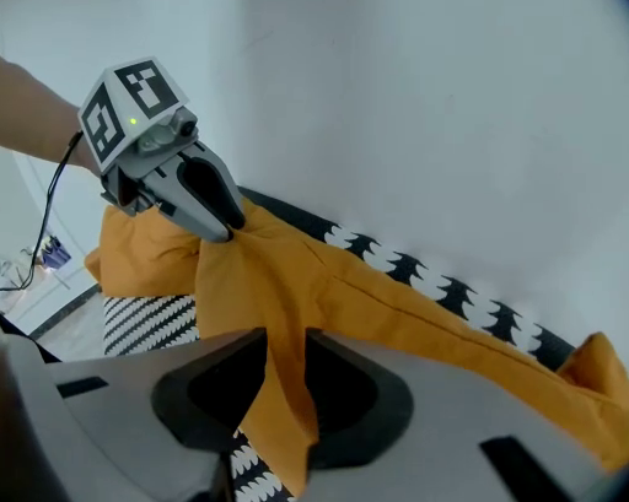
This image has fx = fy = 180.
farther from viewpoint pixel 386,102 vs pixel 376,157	pixel 376,157
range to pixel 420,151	16.8 centimetres
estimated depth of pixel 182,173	14.5 centimetres
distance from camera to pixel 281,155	31.1 centimetres
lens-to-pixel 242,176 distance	45.2 centimetres
